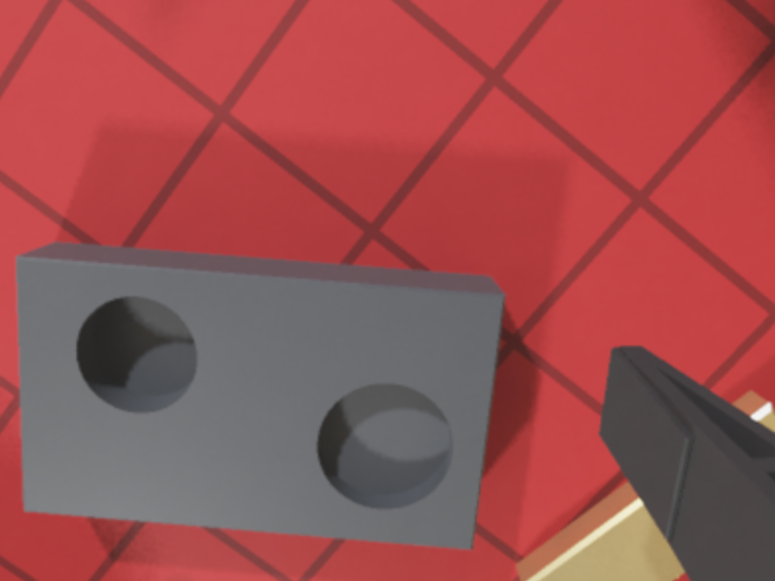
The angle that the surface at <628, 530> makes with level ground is 0°.
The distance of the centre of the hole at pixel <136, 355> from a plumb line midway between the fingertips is 0.9 in.
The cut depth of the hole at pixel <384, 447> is 0.2 in.
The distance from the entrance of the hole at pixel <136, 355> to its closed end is 0.3 in.
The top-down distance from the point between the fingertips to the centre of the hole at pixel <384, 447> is 1.0 in.
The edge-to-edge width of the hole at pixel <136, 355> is 0.8 in.
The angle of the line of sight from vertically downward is 13°.
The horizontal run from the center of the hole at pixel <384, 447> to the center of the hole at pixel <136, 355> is 1.8 in.
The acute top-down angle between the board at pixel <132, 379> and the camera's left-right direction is 5°.
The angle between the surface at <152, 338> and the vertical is 90°.
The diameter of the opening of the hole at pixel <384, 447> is 0.9 in.
